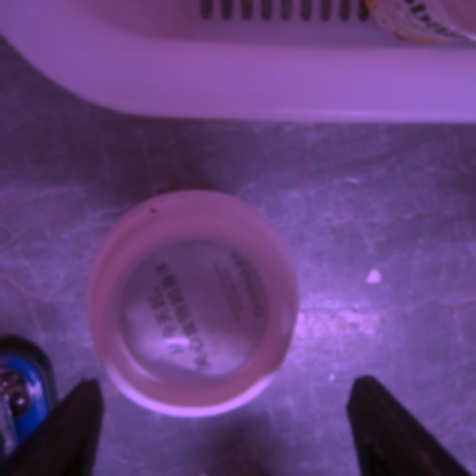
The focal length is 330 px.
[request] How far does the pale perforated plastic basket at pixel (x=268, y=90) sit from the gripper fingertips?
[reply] Approximately 7.9 cm.
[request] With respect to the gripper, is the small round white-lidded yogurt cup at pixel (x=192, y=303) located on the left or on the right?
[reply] Left, no doubt.
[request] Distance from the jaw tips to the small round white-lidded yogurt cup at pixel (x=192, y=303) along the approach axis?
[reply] Approximately 2.6 cm.
